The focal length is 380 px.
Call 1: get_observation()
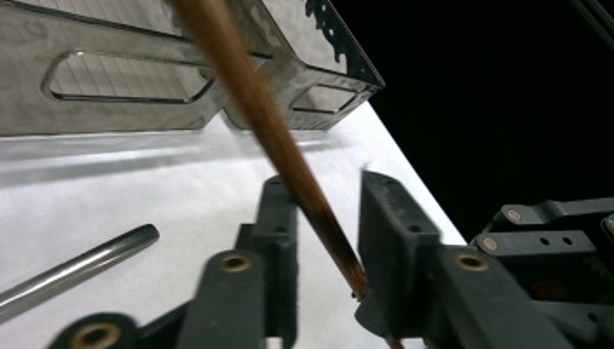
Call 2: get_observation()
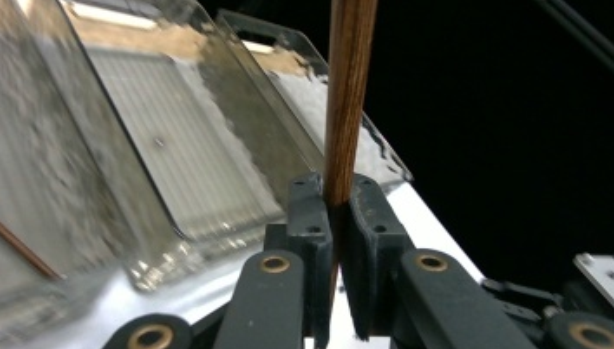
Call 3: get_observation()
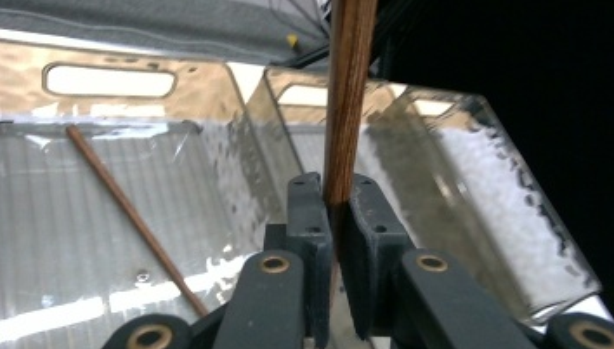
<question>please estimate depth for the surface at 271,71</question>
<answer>0.313 m</answer>
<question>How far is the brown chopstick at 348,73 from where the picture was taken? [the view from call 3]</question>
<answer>0.074 m</answer>
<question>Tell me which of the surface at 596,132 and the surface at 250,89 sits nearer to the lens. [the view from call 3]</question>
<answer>The surface at 250,89</answer>
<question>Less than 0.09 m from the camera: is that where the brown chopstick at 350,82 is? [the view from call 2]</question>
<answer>Yes</answer>
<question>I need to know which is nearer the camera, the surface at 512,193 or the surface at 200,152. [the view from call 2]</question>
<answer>The surface at 200,152</answer>
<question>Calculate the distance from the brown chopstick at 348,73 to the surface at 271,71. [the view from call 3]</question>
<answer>0.251 m</answer>
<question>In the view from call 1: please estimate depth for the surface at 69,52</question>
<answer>0.141 m</answer>
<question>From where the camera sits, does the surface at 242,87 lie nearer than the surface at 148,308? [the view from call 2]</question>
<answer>No</answer>
